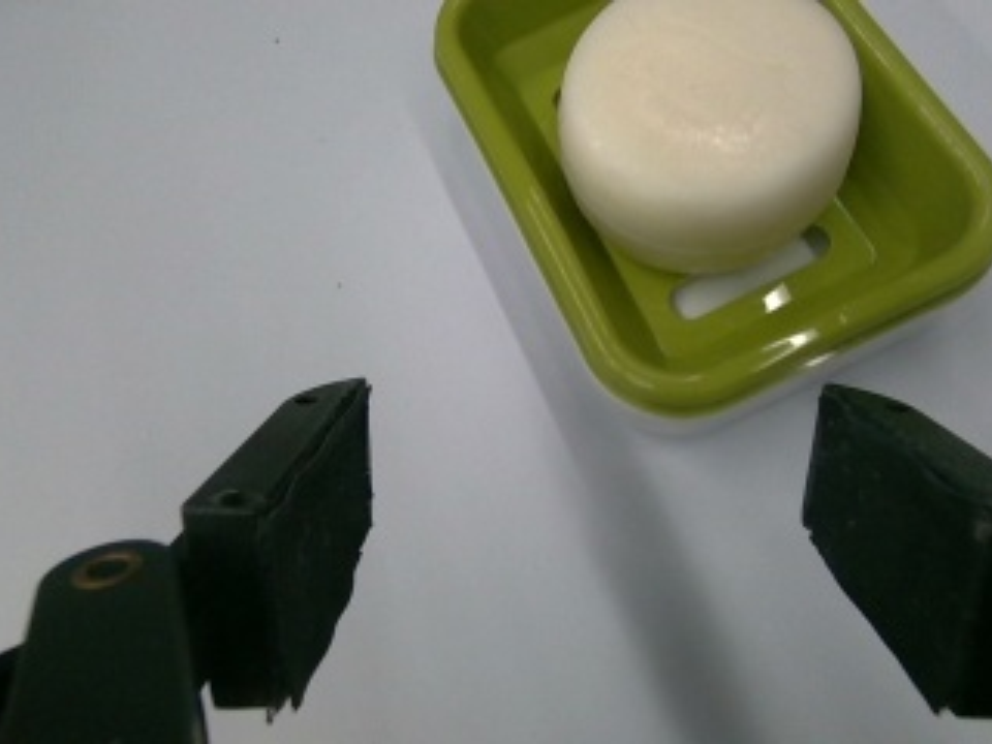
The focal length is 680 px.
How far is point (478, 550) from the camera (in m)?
0.166
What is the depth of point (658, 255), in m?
0.151
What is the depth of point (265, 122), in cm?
21.6
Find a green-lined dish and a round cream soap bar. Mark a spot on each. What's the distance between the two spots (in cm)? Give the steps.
Green-lined dish: pixel (912, 221), depth ≈ 15.2 cm
Round cream soap bar: pixel (714, 85), depth ≈ 14.0 cm
Gap in the image plane ≈ 5.5 cm
Depth gap = 15.2 − 14.0 = 1.2 cm
Straight-line distance = √(gap in the image plane² + depth gap²) = √(5.5² + 1.2²) = 5.6 cm
